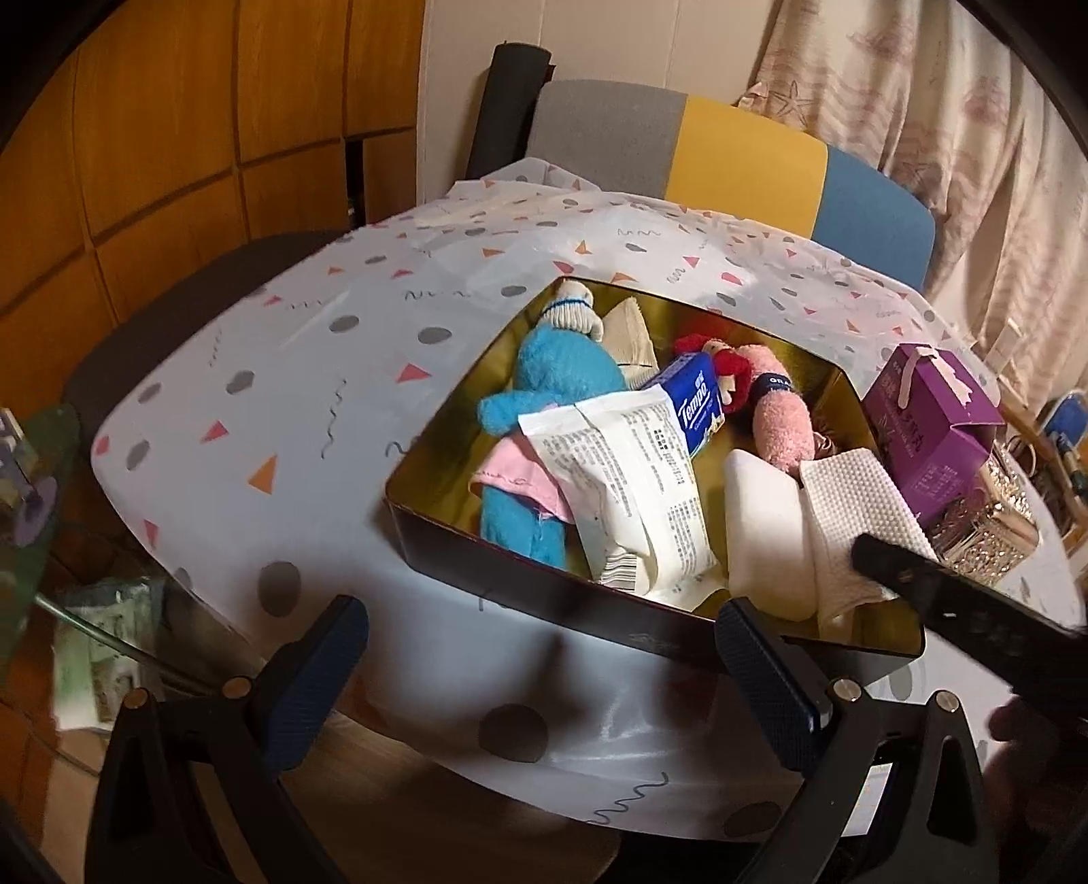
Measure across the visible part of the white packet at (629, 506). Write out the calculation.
Actual span ≈ 6.4 cm
Opposite edges: (575, 520), (697, 489)
Apparent span = √((697 - 575)² + (520 - 489)²) = 126 px
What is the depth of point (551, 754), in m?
0.157
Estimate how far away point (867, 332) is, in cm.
52.9
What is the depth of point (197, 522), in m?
0.210
